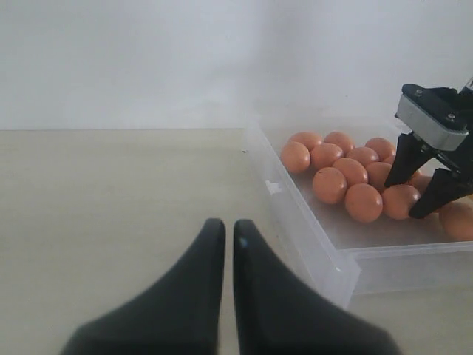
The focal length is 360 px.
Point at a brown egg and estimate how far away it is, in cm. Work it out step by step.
Position in the image: (363, 201)
Edge pixels: (363, 183), (363, 222)
Apparent span = 222 - 183 = 39 px
Physical span ~ 4.3 cm
Depth = focal length * physical span / apparent span = 360 * 4.3 / 39 = 39.7 cm
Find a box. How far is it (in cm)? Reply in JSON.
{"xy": [345, 258], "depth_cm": 28.2}
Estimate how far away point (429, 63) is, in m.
0.685
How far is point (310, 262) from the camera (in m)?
0.353
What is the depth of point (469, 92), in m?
0.350
